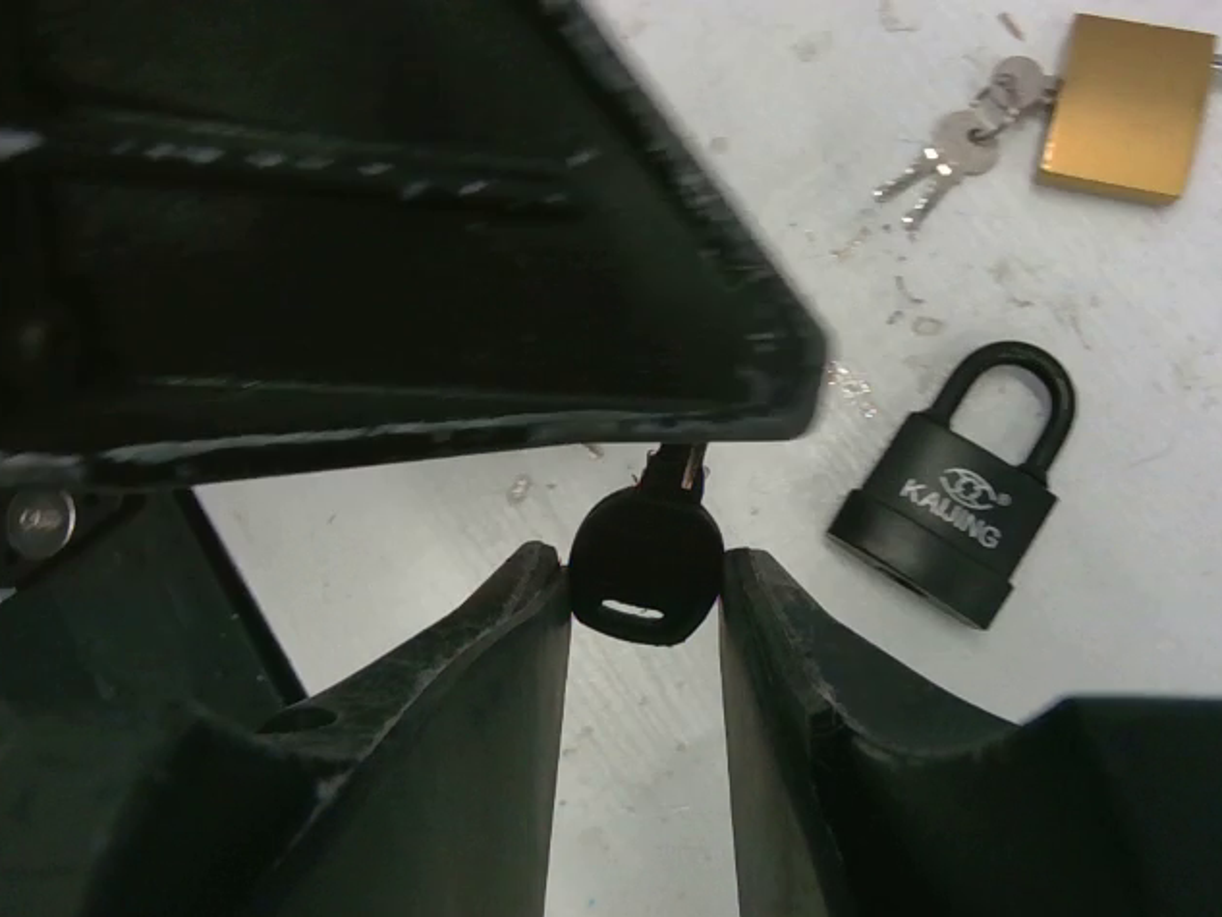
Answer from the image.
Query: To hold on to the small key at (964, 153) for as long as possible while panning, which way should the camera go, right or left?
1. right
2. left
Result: 1
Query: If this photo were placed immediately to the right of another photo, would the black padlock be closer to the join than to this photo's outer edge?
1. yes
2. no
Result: 2
